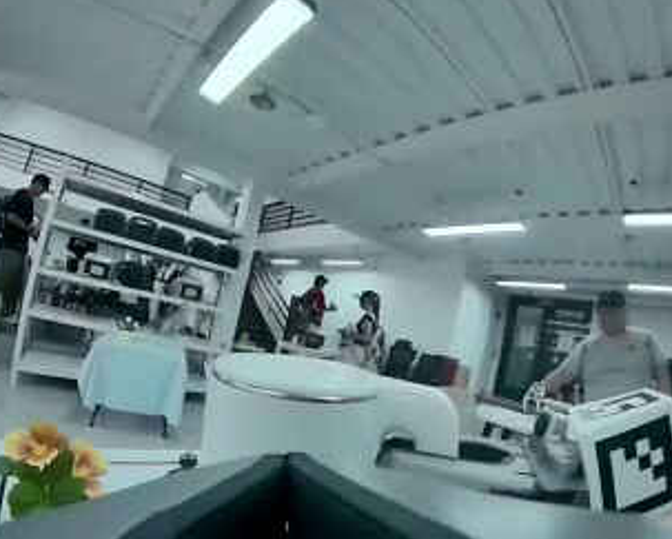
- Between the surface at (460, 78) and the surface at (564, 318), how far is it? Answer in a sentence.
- The actual distance between the surface at (564, 318) and the surface at (460, 78) is close to 4.62 m.
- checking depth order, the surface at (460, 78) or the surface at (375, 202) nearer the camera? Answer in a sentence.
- Of the surface at (460, 78) and the surface at (375, 202), the one in front from the camera's view is the surface at (460, 78).
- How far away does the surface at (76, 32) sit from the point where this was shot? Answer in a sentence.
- Along the camera's viewing axis, the surface at (76, 32) is 1.83 m out.
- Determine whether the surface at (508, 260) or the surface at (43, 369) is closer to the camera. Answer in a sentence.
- Between the surface at (508, 260) and the surface at (43, 369), the one more in the foreground is the surface at (43, 369).
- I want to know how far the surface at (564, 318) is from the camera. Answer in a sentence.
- Looking through the camera, the surface at (564, 318) is about 5.07 m away.
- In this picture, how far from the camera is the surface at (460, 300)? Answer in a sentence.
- Looking through the camera, the surface at (460, 300) is about 4.89 m away.
